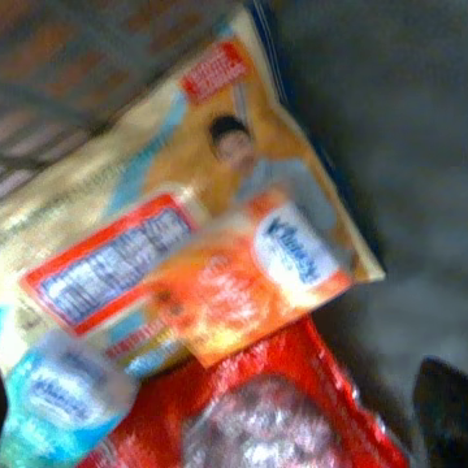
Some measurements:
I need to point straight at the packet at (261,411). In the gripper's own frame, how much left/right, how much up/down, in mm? You'd move 22 mm to the right and 80 mm down.
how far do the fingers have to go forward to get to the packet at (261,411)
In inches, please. About 2.5 in, forward only.
